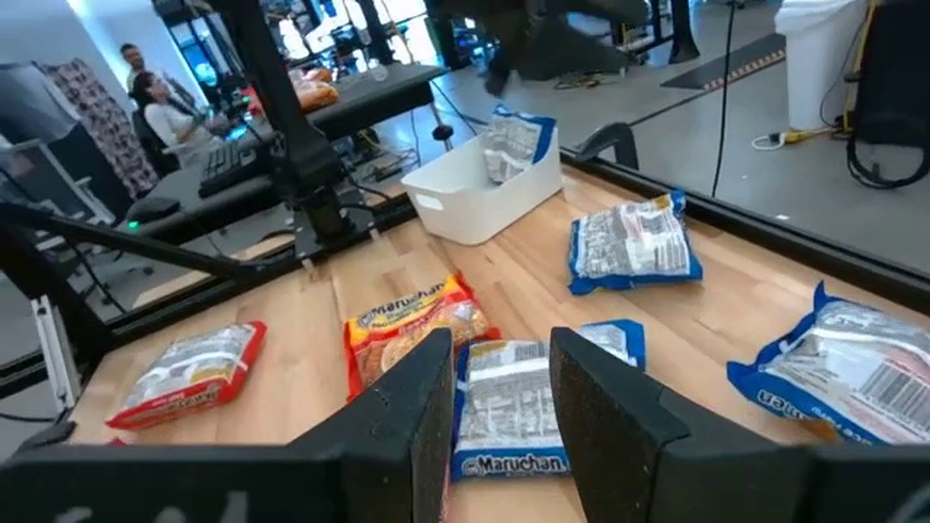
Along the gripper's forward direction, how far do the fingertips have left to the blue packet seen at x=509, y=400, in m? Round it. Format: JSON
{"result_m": 0.17}
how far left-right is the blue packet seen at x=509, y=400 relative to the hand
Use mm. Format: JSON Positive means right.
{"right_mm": 22}
